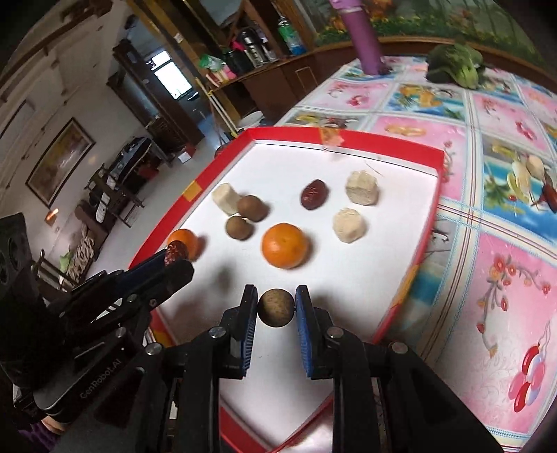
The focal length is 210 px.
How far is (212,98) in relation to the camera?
1.624 meters

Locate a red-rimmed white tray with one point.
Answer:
(437, 181)

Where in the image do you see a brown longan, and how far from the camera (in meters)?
(277, 307), 0.112 meters

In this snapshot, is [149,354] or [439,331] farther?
[439,331]

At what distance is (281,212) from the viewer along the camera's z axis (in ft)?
0.647

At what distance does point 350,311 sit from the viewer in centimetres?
12.4

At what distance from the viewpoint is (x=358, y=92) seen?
30.0cm

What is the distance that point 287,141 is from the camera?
0.256 meters

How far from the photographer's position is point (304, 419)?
0.095 metres

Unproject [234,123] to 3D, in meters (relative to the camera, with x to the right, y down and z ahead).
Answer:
(-0.411, -1.105, 1.894)

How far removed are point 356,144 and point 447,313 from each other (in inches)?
6.74

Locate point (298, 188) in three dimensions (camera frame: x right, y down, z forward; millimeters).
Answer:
(22, -46, 206)

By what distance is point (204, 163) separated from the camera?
243.4 cm

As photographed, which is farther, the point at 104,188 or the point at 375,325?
the point at 104,188

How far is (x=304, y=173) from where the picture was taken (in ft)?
0.711

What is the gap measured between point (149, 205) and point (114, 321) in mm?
3085

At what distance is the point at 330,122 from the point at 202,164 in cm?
250.6

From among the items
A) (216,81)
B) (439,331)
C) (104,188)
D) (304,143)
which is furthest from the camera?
(104,188)

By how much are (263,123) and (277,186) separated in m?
1.468
